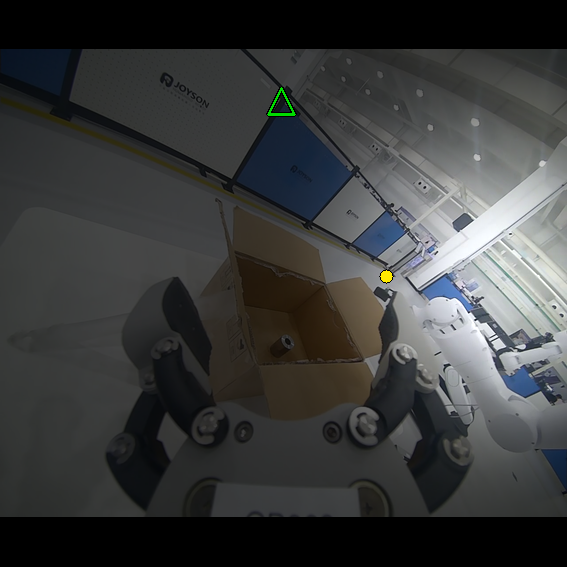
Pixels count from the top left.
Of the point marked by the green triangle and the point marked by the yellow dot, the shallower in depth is the point marked by the green triangle.
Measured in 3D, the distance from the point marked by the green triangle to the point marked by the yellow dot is 13.5 ft.
